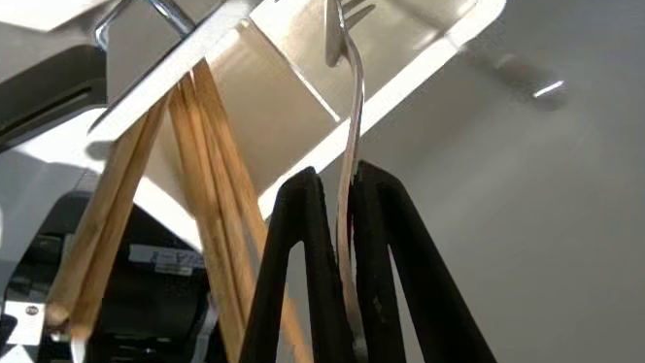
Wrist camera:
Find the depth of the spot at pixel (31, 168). 58.2 centimetres.
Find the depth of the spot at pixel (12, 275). 62.1 centimetres.
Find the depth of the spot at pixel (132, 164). 23.8 centimetres.
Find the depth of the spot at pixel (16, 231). 60.5 centimetres.
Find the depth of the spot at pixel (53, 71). 79.7 centimetres.
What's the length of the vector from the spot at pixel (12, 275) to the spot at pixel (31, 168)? 12.3 centimetres.
